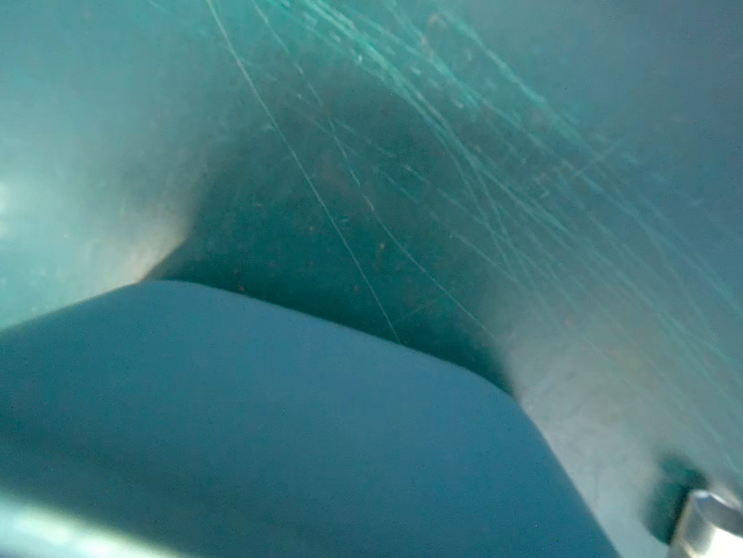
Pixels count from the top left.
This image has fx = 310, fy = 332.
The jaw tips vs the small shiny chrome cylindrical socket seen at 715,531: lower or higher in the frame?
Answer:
Higher
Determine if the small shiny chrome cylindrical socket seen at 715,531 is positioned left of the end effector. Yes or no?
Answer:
No
